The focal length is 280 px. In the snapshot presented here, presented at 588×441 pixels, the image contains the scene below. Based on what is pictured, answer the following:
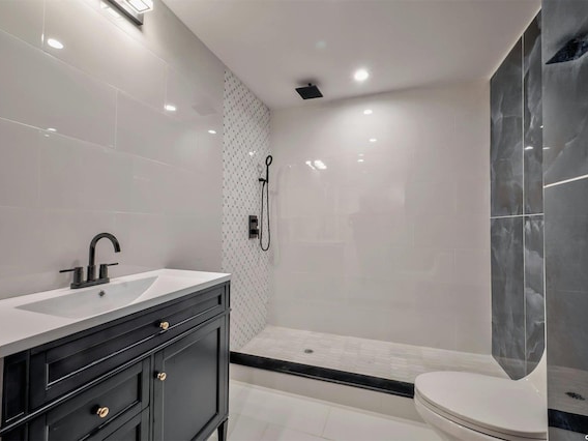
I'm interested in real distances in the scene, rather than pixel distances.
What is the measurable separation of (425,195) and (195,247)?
1972 mm

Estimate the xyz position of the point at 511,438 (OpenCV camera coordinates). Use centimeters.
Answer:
(83, 84, 108)

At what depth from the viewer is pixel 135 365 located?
3.09 feet

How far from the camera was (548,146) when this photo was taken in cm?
79

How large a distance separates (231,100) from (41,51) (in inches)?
53.0

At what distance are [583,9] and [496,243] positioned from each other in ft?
6.36

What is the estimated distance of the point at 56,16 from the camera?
111 cm

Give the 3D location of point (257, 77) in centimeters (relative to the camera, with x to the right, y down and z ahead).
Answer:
(-31, -121, 235)

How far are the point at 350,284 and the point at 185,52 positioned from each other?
2280 mm

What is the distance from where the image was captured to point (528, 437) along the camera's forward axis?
1.07m

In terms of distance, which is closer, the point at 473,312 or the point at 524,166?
the point at 524,166

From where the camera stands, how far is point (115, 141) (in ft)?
4.42

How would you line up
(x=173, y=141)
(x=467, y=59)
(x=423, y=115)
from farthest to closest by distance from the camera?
(x=423, y=115), (x=467, y=59), (x=173, y=141)

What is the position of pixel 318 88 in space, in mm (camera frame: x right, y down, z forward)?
(217, -1185, 2500)

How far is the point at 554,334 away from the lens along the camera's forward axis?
30.0 inches

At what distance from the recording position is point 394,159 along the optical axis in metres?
2.55

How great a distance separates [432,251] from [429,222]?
0.83ft

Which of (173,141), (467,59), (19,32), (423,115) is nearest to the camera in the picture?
(19,32)

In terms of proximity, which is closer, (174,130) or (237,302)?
(174,130)

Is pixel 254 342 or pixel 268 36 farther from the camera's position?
pixel 254 342

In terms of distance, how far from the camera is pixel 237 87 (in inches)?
93.5

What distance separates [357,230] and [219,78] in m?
1.76

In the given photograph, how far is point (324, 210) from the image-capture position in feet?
9.10
